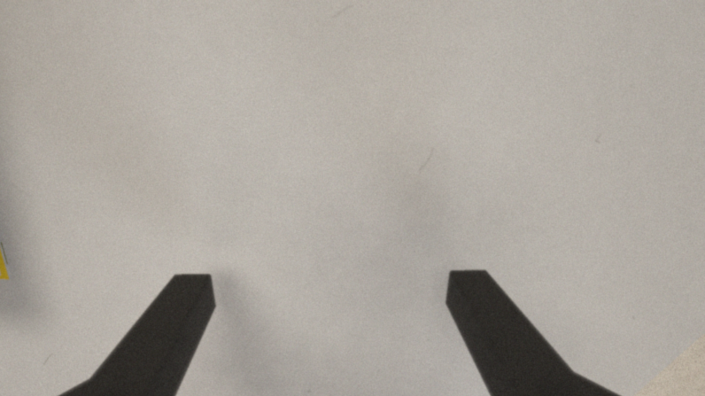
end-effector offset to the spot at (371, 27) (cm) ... 1 right; 6 up; 1 forward
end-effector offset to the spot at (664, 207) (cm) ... 10 right; 2 up; 2 forward
